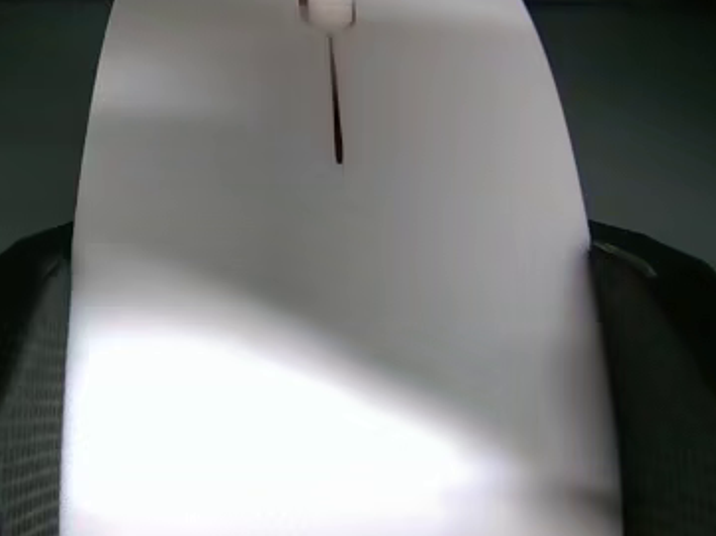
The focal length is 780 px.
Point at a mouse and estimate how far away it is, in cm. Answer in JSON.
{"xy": [337, 422], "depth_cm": 7.3}
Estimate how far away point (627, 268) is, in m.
0.08
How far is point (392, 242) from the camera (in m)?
0.08
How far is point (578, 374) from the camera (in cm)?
7.9
